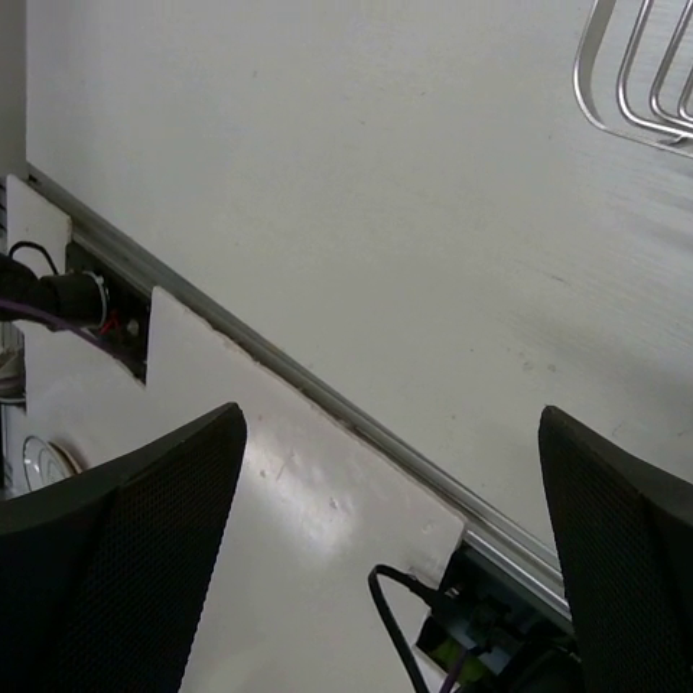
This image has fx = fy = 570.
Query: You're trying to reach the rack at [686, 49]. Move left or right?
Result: Right, I think.
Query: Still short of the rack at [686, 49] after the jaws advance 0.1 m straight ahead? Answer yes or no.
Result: Yes
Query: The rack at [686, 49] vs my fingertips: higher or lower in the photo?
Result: The rack at [686, 49] is higher in the photo.
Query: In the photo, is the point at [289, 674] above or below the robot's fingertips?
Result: In the photo, the point at [289, 674] is below the robot's fingertips.
